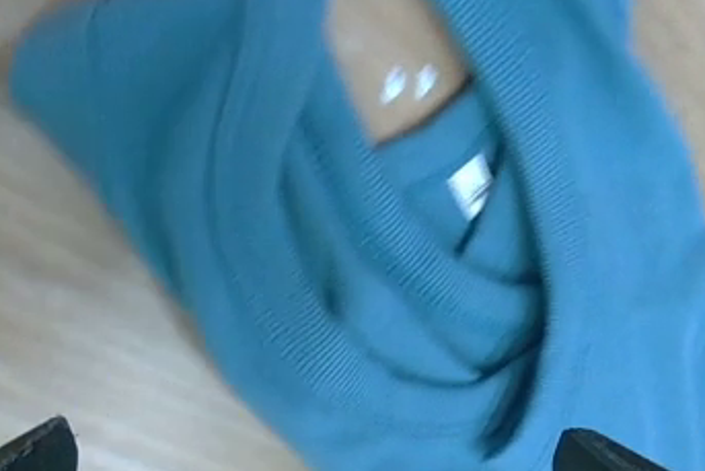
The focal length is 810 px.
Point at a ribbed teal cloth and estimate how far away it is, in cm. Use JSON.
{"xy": [416, 334], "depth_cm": 22.9}
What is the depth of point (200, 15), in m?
0.160
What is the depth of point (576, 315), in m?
0.252
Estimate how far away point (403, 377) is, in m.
0.235
